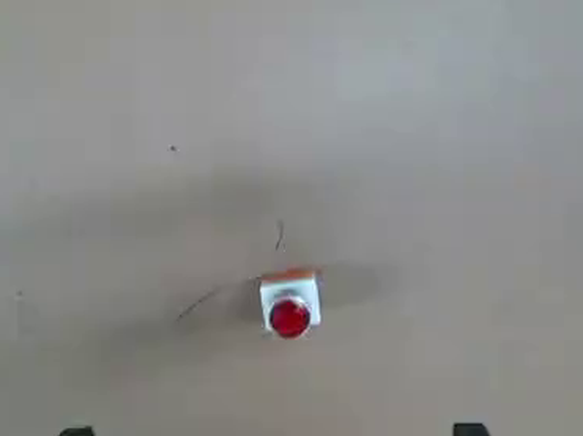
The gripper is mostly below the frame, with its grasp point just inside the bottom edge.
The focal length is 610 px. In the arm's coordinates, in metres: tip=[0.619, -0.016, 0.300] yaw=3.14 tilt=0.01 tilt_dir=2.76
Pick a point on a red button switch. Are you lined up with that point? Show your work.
Red button switch: at (289, 306)
Spot straight below the gripper: (300, 243)
Gap right in the image: about -0.006 m
Gap up in the image: about -0.026 m
Image right, in the arm's axes = (cos(yaw), sin(yaw)) = (cos(3.14), sin(3.14)) = (-1.000, 0.002)
Image up, in the arm's axes = (-sin(yaw), cos(yaw)) = (-0.002, -1.000)
Move = gap right * image right + gap up * image up = -0.006 * (-1.000, 0.002) + (-0.026) * (-0.002, -1.000) = (0.006, 0.026) m
Target = tip + move = (0.619, -0.016) + (0.006, 0.026) = (0.625, 0.010) m
Distance to move = sqrt(0.006^2 + 0.026^2) = 0.027 m
Lined up (within 0.02 m)? 0.027 >= 0.02, so no
